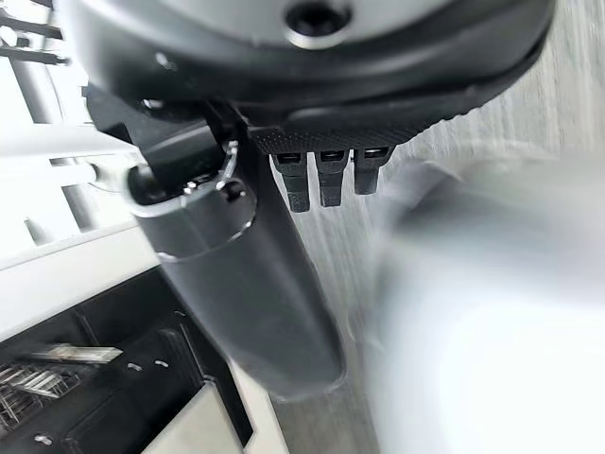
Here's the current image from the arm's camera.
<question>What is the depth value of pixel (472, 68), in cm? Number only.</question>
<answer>4.8</answer>
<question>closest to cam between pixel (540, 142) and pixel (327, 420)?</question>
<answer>pixel (540, 142)</answer>
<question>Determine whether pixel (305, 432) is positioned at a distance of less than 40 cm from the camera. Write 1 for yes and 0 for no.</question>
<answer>0</answer>
